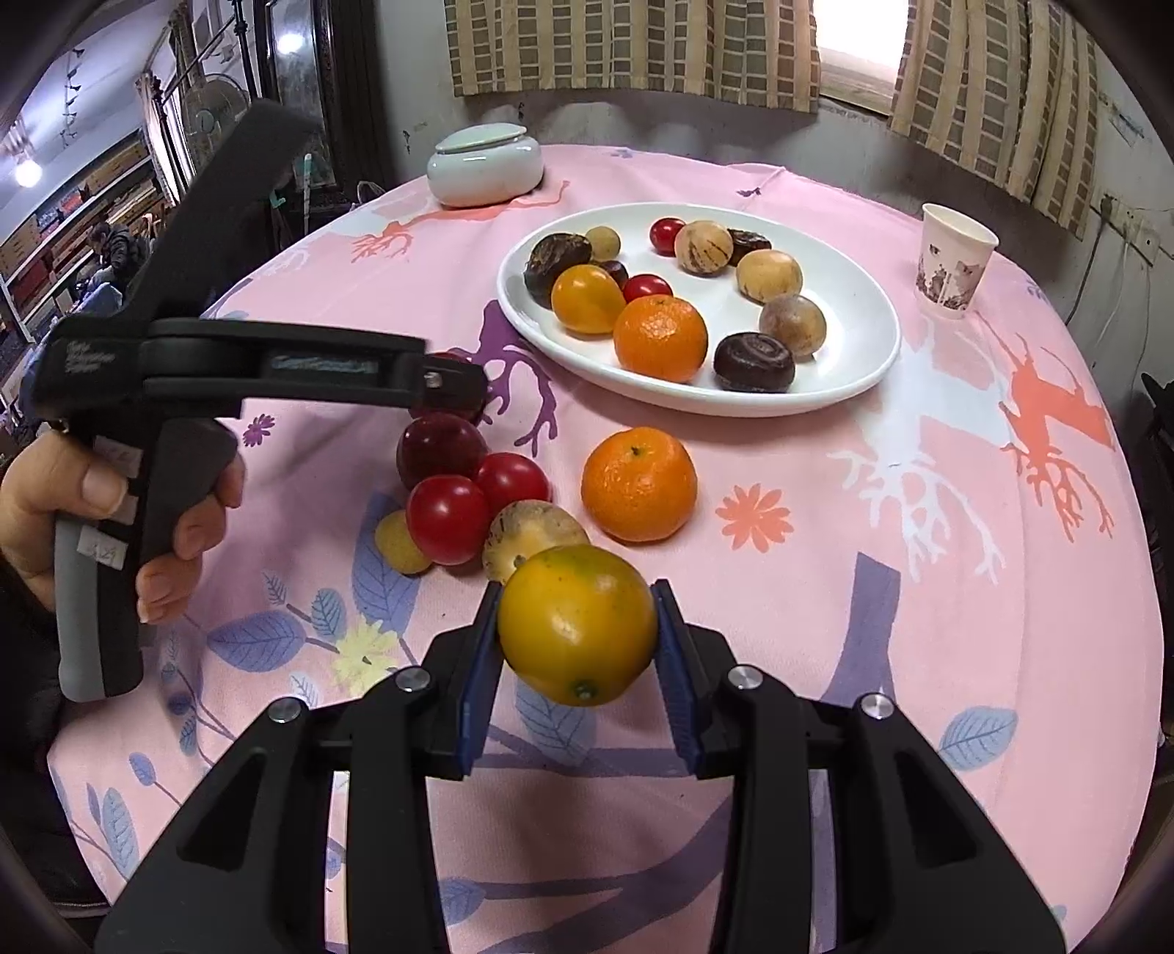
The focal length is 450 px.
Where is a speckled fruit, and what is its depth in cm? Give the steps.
Position in the image: (533, 533)
Edges: (482, 555), (570, 514)
Size in the image = √((570 − 482)² + (555 − 514)²) = 97 px
Physical size ≈ 3.3 cm
Depth = focal length × physical size ÷ size in the image = 450 × 3.3 ÷ 97 = 15.3 cm
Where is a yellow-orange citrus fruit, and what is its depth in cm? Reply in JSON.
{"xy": [577, 624], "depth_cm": 9.1}
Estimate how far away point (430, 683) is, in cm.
7.4
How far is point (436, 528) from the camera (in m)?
0.149
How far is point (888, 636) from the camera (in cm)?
14.0
